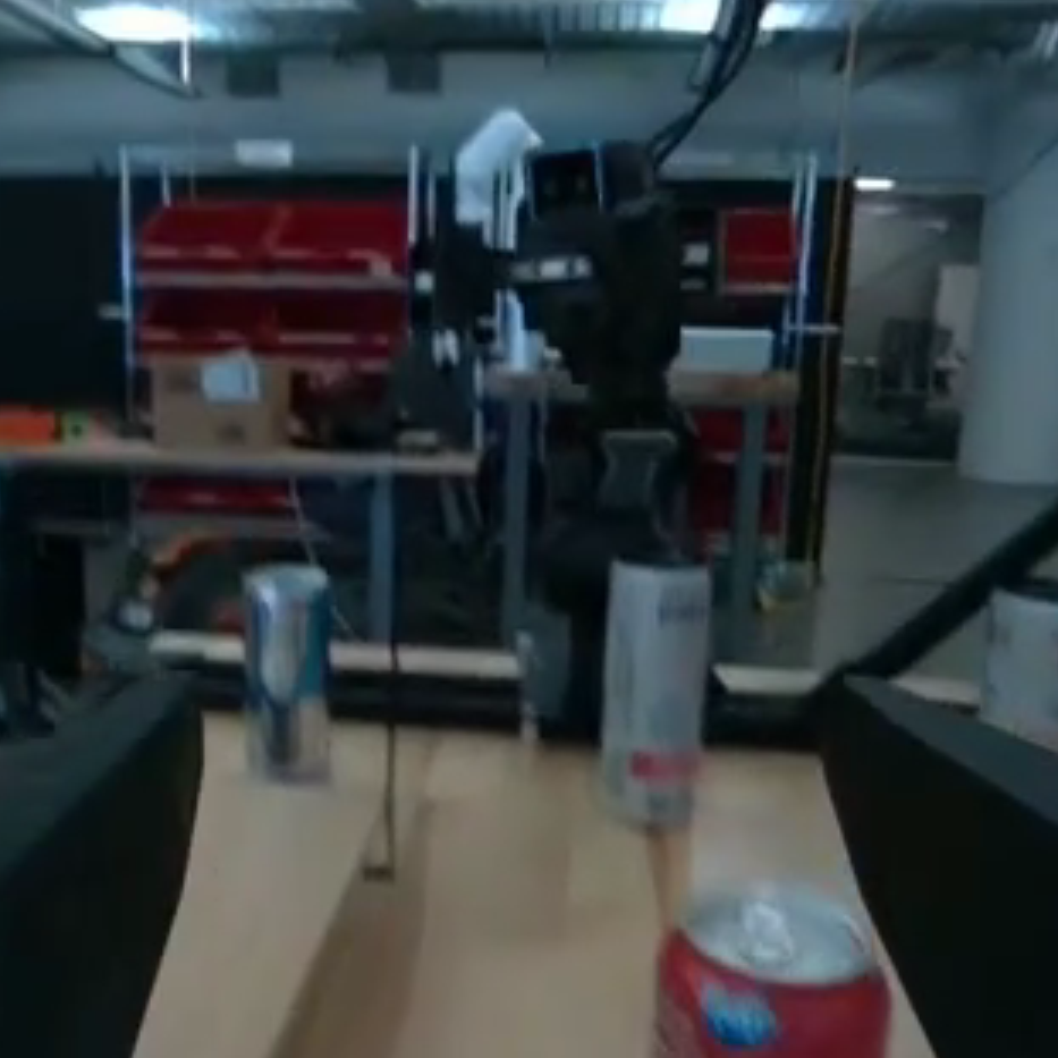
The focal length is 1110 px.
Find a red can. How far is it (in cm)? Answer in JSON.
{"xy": [770, 998], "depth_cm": 28.9}
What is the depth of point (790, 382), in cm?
334.8
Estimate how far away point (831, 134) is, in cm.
493.9
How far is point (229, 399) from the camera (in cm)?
303.9
